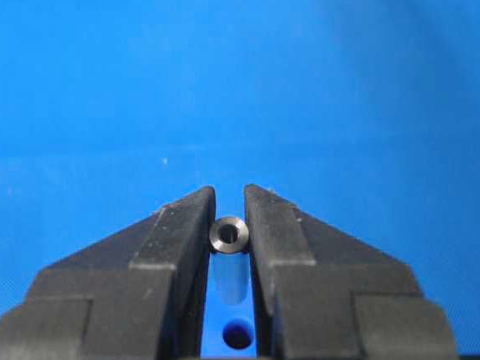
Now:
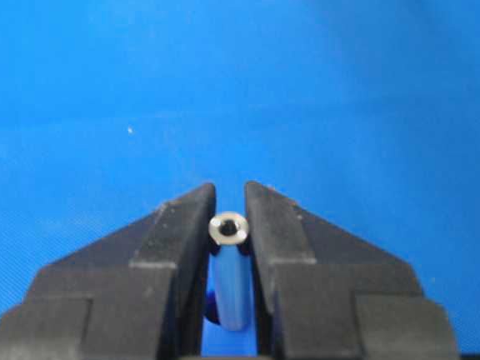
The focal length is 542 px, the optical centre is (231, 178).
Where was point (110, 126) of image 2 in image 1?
[148, 167]
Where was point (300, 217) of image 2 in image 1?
on the gripper
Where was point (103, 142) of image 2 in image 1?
[142, 182]
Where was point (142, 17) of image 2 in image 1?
[179, 61]
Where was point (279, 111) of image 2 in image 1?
[297, 158]
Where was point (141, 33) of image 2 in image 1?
[177, 78]
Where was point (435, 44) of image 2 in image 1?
[443, 97]
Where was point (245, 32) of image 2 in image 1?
[270, 80]
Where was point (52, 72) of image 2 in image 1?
[99, 113]
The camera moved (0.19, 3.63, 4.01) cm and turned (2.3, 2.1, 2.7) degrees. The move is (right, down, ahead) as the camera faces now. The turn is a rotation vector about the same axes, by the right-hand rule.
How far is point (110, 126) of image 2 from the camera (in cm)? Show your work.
Same point in image 1: (148, 167)
Lens distortion: small
Corrected for the turn = (148, 167) rotated by (-2.3, -2.1, -2.7) degrees = (128, 193)
Parallax in y = 193 - 126 = 67 px
Pixels from centre = 193 - 178 = 15 px
Depth = (focal length * move down - pixels from centre * move ahead) / parallax = (542 * 3.63 - 15 * 4.01) / 67 = (1967.46 - 60.15) / 67 = 1907.31 / 67 = 28.5 cm
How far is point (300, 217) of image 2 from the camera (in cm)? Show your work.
Same point in image 1: it moves with the camera, so can't triangulate
Estimated depth: about 11.3 cm
